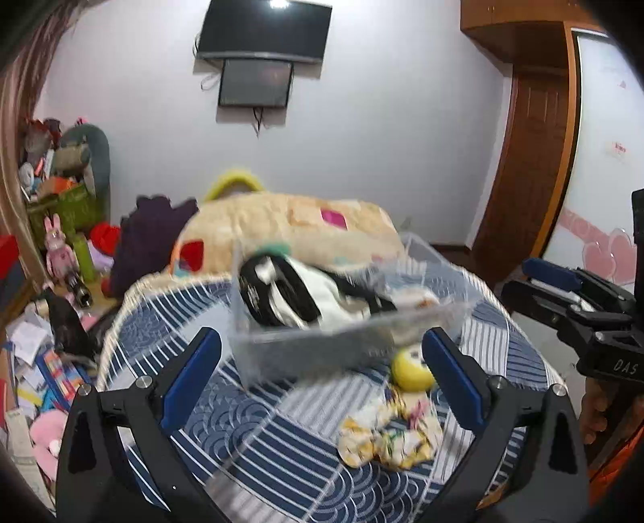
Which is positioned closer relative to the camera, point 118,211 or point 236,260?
point 236,260

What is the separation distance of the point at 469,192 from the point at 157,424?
2.455m

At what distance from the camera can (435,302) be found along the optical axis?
233mm

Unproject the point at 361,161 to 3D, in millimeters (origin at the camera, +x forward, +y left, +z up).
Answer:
(1562, -260, 666)

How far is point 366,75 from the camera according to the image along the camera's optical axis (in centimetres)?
124.1

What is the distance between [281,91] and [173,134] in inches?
27.05

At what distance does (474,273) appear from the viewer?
1957 millimetres

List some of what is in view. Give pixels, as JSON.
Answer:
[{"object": "clear plastic bin", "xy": [354, 322]}]

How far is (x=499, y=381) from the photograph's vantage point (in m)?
0.059

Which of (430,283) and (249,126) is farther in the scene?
(249,126)

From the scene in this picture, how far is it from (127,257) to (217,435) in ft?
1.989

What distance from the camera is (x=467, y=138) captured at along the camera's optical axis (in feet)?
5.379

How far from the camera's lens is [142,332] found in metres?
0.226

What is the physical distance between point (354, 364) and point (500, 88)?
2.643m

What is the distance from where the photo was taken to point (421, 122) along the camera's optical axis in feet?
4.904

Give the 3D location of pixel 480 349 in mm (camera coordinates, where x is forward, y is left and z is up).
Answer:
(253, -201, -114)

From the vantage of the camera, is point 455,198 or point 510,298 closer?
point 510,298

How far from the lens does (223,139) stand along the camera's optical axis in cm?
126.1
